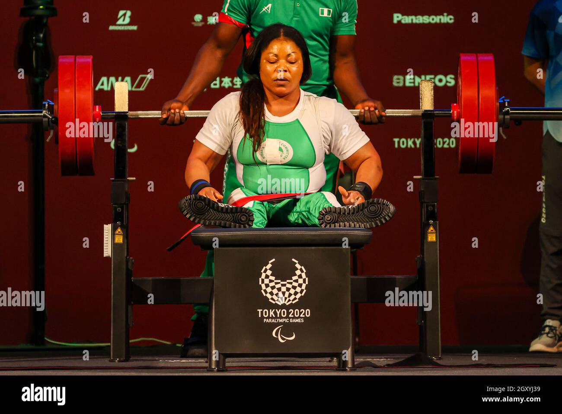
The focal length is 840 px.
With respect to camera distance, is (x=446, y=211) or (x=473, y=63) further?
(x=446, y=211)

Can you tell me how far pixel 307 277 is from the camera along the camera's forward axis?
9.13 ft

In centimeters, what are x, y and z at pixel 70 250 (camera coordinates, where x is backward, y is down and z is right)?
(-484, 25, -122)

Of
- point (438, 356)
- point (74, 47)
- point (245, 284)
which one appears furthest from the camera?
point (74, 47)

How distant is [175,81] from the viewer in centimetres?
488

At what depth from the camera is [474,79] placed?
11.1 ft

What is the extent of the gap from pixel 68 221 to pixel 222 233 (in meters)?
2.27

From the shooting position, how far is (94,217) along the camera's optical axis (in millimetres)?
4852

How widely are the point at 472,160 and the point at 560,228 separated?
0.85 metres

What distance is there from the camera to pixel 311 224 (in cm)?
325

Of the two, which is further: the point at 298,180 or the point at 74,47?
the point at 74,47

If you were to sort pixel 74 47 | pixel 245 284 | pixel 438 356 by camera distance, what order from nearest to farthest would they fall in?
pixel 245 284 < pixel 438 356 < pixel 74 47

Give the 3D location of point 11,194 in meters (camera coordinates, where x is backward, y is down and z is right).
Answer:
(-4.82, -0.07, -1.55)

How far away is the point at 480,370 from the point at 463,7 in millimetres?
2810

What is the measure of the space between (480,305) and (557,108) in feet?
5.83

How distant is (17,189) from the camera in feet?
15.8

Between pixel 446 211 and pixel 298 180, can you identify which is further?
pixel 446 211

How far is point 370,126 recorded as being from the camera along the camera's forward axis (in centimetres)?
491

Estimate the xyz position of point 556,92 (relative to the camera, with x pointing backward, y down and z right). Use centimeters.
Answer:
(-405, -55, 133)

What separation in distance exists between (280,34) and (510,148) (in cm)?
202

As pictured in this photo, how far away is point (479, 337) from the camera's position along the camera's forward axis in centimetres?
491

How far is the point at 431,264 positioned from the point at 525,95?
1.93 m

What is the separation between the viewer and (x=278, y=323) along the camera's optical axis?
277 cm
